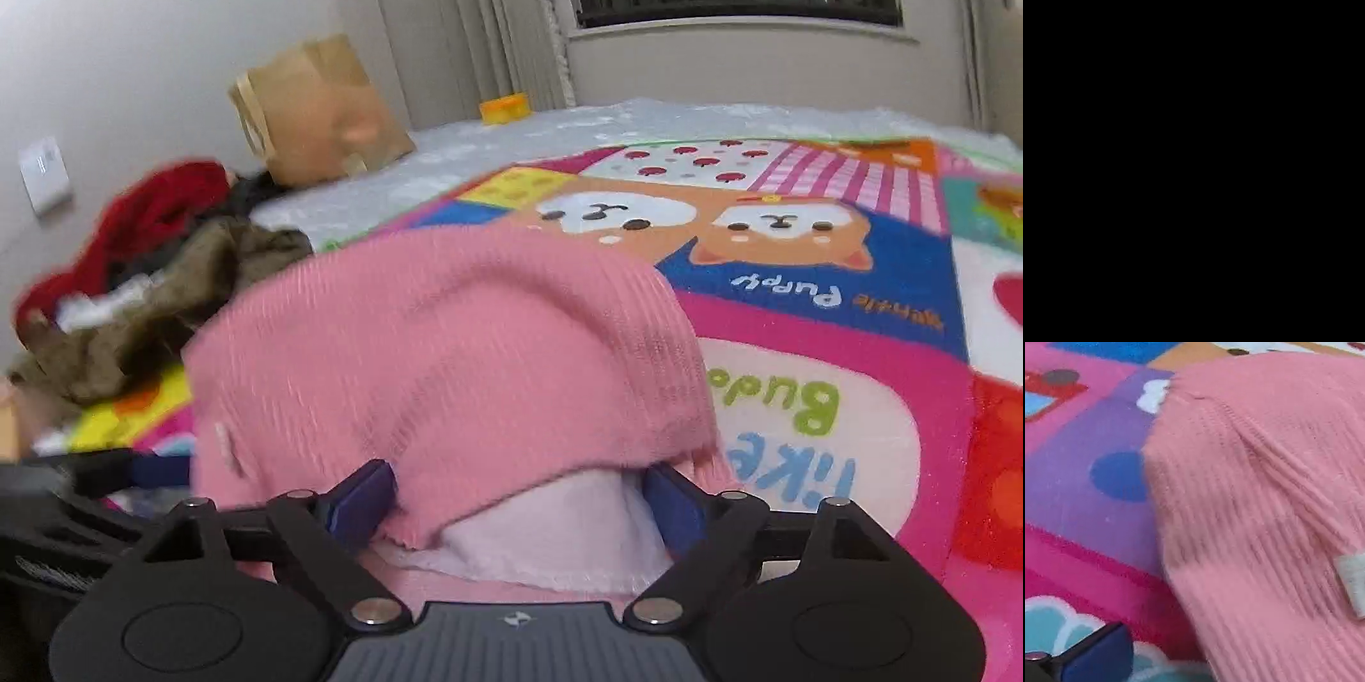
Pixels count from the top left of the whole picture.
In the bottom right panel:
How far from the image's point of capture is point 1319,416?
0.472 ft

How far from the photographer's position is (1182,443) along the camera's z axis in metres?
0.13

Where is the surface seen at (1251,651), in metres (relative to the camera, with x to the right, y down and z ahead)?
(0.014, 0.037, 0.118)

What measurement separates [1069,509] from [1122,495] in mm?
24

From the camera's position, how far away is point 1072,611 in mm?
147

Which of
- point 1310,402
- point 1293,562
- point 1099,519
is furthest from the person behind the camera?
point 1099,519

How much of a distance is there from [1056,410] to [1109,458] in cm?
7.7

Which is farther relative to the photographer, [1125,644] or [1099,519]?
[1099,519]

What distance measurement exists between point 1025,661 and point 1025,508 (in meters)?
0.10

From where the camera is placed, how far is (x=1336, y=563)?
12.1 centimetres

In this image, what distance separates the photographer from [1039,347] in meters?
0.36

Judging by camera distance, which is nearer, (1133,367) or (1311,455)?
(1311,455)

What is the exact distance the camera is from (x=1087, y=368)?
334 millimetres

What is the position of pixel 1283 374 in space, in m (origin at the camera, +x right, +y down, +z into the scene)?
(0.031, -0.050, 0.159)

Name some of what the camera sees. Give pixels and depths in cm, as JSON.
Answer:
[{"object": "pink ribbed garment", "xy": [1323, 505], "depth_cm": 12.4}]

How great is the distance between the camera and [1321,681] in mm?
113

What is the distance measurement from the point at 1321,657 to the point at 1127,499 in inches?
4.38

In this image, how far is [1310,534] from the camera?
0.12 metres
